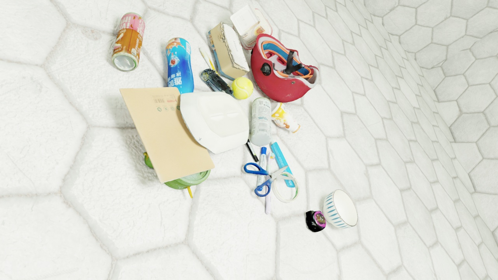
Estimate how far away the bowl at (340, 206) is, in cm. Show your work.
Edge pixels: (339, 189), (339, 228)
Real size parallel to the image plane ~ 11.7 cm
Size in pixels = 228 - 189 = 39 px
Focal length ~ 360 px
Distance = focal length * real size / size in pixels = 360 * 11.7 / 39 = 108.0 cm
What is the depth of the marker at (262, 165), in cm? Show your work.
Edge pixels: (263, 146), (259, 185)
Real size parallel to the image plane ~ 10.5 cm
Size in pixels = sqrt((263 - 259)**2 + (185 - 146)**2) = 39 px
Distance = focal length * real size / size in pixels = 360 * 10.5 / 39 = 96.9 cm
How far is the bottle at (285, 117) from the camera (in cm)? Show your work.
Edge pixels: (276, 103), (298, 130)
Real size parallel to the image plane ~ 10.9 cm
Size in pixels = sqrt((298 - 276)**2 + (130 - 103)**2) = 35 px
Distance = focal length * real size / size in pixels = 360 * 10.9 / 35 = 112.1 cm
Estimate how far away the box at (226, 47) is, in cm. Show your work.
Edge pixels: (217, 24), (236, 78)
Real size parallel to the image plane ~ 17.3 cm
Size in pixels = sqrt((236 - 217)**2 + (78 - 24)**2) = 57 px
Distance = focal length * real size / size in pixels = 360 * 17.3 / 57 = 109.3 cm
